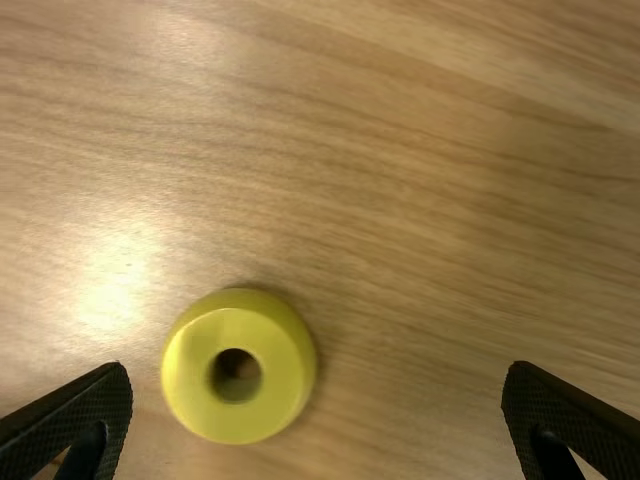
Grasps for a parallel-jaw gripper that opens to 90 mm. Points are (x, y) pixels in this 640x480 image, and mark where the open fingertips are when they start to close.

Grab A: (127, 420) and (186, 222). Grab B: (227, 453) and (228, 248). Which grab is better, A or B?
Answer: B

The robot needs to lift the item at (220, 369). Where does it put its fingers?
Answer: [[149, 309], [338, 396]]

